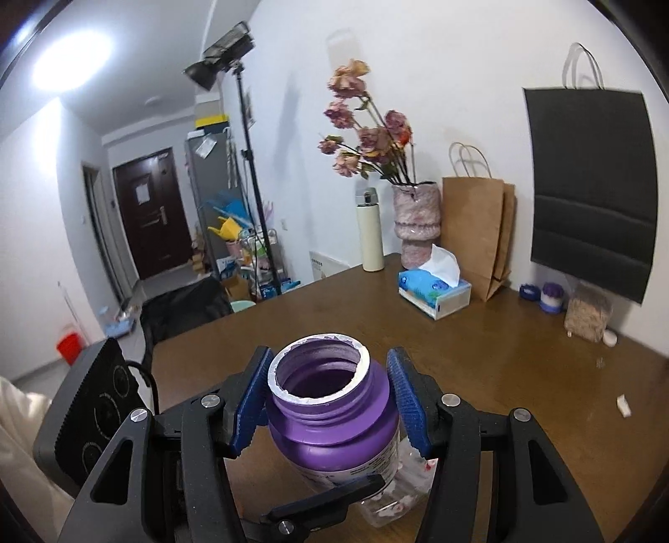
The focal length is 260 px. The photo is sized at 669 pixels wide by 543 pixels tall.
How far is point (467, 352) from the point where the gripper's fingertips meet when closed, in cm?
34.2

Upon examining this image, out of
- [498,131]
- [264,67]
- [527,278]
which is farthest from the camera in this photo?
[264,67]

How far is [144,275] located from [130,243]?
60.8 centimetres

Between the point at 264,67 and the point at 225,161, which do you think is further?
the point at 225,161

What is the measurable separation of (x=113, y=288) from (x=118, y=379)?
3742 mm

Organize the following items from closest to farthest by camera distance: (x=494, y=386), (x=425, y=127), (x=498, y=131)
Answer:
1. (x=494, y=386)
2. (x=498, y=131)
3. (x=425, y=127)

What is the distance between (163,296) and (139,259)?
333.9 centimetres

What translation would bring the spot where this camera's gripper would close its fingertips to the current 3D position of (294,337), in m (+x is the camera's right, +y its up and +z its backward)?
(-0.070, -0.070, -0.366)

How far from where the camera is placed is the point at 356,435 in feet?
0.29

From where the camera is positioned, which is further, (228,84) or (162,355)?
(228,84)

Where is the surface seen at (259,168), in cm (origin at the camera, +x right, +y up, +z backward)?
(-56.5, 92.0, -187.3)

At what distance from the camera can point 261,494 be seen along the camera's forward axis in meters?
0.21

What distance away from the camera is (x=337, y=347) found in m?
0.12

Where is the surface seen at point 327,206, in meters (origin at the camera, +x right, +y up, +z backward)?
(-0.012, 0.370, -1.203)

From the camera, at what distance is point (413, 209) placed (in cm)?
60.9

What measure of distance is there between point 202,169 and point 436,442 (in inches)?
115.67

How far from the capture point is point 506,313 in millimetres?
442

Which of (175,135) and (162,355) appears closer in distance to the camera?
(162,355)

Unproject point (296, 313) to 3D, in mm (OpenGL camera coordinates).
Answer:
(-77, -69, -577)

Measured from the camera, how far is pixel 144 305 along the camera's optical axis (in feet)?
3.39

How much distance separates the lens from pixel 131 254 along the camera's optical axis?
3.33m

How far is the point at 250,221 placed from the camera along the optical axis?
231.8 cm

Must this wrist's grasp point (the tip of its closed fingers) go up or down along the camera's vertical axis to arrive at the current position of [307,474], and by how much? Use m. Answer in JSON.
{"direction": "down", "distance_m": 0.052}

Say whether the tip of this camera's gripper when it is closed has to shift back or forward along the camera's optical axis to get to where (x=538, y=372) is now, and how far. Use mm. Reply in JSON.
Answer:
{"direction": "forward", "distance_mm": 157}

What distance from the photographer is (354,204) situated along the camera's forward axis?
101.8 centimetres

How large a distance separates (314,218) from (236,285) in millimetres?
1152

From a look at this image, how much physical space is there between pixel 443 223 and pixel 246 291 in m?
1.87
